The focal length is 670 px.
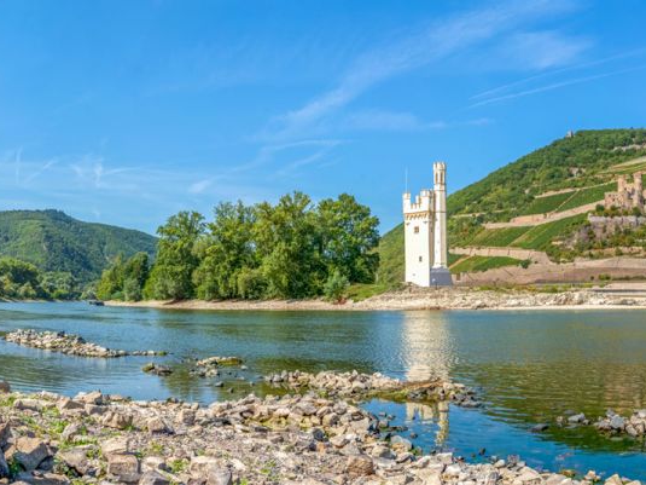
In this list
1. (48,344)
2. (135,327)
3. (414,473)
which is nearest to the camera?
(414,473)

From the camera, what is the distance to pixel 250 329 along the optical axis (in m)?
52.0

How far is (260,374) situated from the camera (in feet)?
90.3

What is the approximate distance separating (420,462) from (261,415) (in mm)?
5754

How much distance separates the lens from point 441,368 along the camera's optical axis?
94.4 ft

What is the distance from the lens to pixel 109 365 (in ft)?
99.3

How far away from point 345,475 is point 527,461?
5007 mm

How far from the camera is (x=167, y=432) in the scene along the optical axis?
13150 mm

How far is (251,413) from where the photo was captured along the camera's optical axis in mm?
18000

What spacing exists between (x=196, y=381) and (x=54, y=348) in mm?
14688

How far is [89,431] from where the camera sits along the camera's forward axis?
12.3 metres

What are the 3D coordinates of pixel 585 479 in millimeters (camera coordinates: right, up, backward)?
(5110, -4618, -13036)

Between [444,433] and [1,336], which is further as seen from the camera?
[1,336]

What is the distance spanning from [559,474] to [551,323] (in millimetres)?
43951

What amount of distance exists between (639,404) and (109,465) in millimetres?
16734

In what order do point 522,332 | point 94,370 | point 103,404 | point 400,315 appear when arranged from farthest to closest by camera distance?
point 400,315 > point 522,332 > point 94,370 > point 103,404

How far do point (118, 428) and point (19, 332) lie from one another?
1341 inches

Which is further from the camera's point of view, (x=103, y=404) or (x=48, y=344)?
(x=48, y=344)

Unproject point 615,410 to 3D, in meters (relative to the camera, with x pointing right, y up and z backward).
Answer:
(8.54, -4.91, -19.52)

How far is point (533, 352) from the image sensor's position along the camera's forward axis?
34.3 m

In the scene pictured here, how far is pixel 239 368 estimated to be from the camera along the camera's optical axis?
96.1ft

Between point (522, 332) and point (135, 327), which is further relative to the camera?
point (135, 327)

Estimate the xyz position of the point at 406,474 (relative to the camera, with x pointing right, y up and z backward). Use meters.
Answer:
(1.50, -4.18, -12.07)
